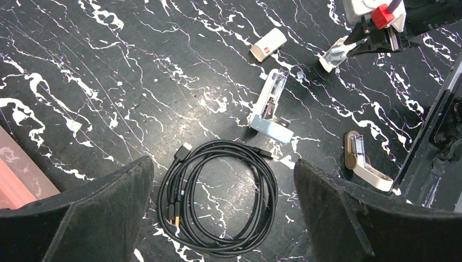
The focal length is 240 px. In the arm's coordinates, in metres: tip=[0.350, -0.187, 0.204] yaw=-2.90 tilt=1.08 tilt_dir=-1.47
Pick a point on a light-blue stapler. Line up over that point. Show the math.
Light-blue stapler: pixel (271, 106)
Spot straight below the gripper: (190, 170)
Error right in the picture ≈ 0.111 m
Error up in the picture ≈ 0.091 m
Picture right, in the arm's axes = (cos(yaw), sin(yaw)) = (cos(-2.90), sin(-2.90)) = (-0.971, -0.239)
Picture up, in the arm's axes = (-sin(yaw), cos(yaw)) = (0.239, -0.971)
Move = error right · picture right + error up · picture up = 0.111 · (-0.971, -0.239) + 0.091 · (0.239, -0.971) = (-0.086, -0.115) m
Target = tip + move = (0.350, -0.187) + (-0.086, -0.115) = (0.264, -0.302) m
Length of the move = √((-0.086)² + (-0.115)²) = 0.144 m
Lined up before moving (within 0.02 m)? 0.144 ≥ 0.02, so no
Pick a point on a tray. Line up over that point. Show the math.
Tray: pixel (333, 57)
Spot straight below the gripper: (190, 170)
Error right in the picture ≈ 0.234 m
Error up in the picture ≈ 0.189 m
Picture right, in the arm's axes = (cos(yaw), sin(yaw)) = (cos(-2.90), sin(-2.90)) = (-0.971, -0.239)
Picture up, in the arm's axes = (-sin(yaw), cos(yaw)) = (0.239, -0.971)
Move = error right · picture right + error up · picture up = 0.234 · (-0.971, -0.239) + 0.189 · (0.239, -0.971) = (-0.182, -0.239) m
Target = tip + move = (0.350, -0.187) + (-0.182, -0.239) = (0.168, -0.426) m
Length of the move = √((-0.182)² + (-0.239)²) = 0.300 m
Lined up before moving (within 0.02 m)? 0.300 ≥ 0.02, so no
